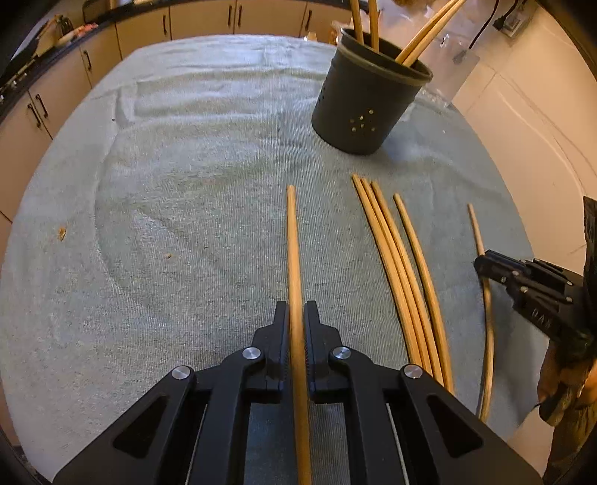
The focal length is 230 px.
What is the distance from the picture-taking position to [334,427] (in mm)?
105

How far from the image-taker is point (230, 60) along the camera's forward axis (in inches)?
9.25

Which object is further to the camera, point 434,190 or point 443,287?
point 434,190

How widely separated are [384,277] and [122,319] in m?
0.17

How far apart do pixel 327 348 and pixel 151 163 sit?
0.589 ft

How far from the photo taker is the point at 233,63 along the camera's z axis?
0.23 metres

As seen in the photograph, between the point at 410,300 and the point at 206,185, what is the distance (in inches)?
6.42

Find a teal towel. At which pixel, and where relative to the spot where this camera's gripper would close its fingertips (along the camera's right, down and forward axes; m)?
(187, 168), offset (-0.083, -0.096, 0.022)

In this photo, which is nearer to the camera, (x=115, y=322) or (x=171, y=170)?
(x=115, y=322)

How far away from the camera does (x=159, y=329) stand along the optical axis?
0.11 meters

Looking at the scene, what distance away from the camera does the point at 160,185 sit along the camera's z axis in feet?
0.47

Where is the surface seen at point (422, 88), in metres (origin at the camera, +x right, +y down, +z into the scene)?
(0.250, -0.320, 0.325)

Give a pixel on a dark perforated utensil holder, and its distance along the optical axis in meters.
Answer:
(368, 101), 0.139 meters

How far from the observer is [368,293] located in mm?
143

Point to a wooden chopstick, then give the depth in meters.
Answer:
[293,246], 0.143 meters

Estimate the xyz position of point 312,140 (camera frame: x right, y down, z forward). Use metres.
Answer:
(0.014, -0.097, 0.188)

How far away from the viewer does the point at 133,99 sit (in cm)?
17.6

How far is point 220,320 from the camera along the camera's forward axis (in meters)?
0.12

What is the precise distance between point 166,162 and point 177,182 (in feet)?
0.08
